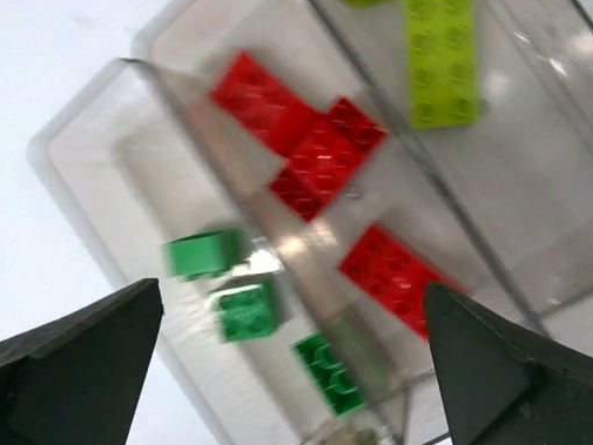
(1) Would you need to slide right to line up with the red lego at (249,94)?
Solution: no
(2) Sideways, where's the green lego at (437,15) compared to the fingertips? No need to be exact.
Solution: 0.07 m right
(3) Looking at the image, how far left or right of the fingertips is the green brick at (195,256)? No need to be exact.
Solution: 0.06 m left
